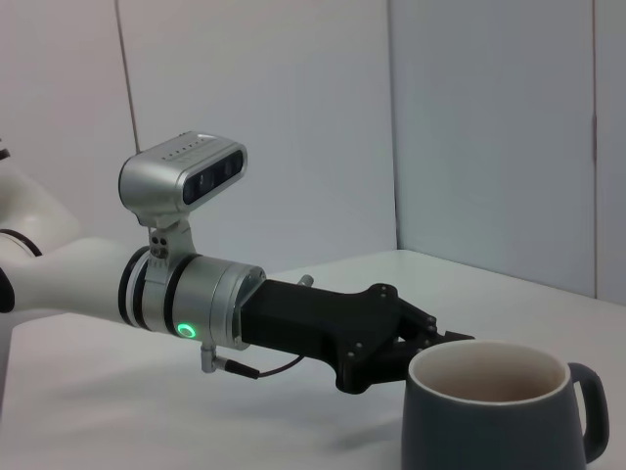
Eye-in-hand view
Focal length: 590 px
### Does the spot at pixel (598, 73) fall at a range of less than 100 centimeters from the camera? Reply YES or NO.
YES.

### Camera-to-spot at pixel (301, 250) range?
92.6 centimeters.

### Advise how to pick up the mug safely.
Grip it by the handle on its right side and keep it upright in case there is anything inside.

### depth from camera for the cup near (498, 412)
26.8 centimeters.

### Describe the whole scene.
A white robot arm with a black gripper and a silver camera mounted on it reaches across a white surface. A mug stands in the foreground near the gripper's fingers. Plain pale panels form the background.

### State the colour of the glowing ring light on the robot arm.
The glowing ring light is green.

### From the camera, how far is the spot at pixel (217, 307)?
39.2 centimeters.

